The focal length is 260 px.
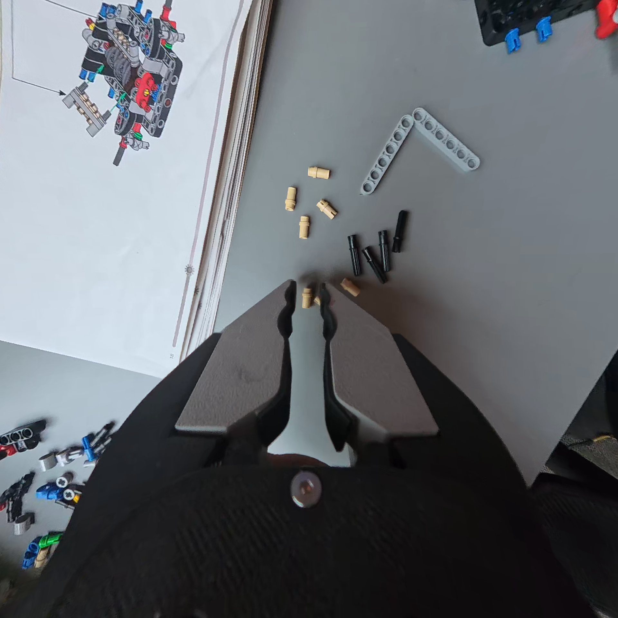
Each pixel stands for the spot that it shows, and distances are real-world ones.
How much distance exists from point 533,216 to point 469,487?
0.546ft

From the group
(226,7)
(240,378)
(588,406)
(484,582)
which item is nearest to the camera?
(484,582)

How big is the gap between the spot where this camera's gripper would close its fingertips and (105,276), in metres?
0.124

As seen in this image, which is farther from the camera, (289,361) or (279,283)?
(279,283)

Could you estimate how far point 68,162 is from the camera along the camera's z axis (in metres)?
0.150

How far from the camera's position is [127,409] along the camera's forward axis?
0.169 meters

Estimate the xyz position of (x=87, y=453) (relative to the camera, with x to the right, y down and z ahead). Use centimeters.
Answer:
(-14.1, 9.2, 16.5)

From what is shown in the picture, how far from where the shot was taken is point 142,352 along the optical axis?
0.162 m

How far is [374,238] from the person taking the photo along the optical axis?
15.5 centimetres

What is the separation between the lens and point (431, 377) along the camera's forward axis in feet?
0.257

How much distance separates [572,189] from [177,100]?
0.227 metres

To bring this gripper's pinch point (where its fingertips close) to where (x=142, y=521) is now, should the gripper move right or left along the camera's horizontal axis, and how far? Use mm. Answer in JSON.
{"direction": "left", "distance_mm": 29}

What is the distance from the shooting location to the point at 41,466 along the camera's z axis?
0.546ft

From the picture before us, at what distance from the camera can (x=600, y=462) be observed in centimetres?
87.8

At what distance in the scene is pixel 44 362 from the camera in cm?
16.6

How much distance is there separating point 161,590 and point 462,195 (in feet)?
0.632

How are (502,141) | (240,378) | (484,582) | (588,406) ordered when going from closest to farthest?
(484,582)
(240,378)
(502,141)
(588,406)

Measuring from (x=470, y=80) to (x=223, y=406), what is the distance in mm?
205

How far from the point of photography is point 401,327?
16.1cm

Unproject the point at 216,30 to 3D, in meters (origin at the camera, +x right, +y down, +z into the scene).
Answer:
(-0.046, -0.139, 0.130)

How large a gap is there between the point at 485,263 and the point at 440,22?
13.4cm

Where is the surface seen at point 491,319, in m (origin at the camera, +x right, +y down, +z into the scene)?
(0.112, 0.006, 0.159)

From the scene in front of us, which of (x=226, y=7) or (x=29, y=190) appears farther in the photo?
(x=29, y=190)

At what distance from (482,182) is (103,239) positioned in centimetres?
22.6

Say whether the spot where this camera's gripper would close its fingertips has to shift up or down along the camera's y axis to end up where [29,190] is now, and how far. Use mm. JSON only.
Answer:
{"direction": "up", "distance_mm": 55}

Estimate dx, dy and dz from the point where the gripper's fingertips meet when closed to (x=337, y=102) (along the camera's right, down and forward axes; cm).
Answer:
(1.7, -10.2, -0.5)

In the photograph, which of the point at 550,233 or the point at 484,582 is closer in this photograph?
the point at 484,582
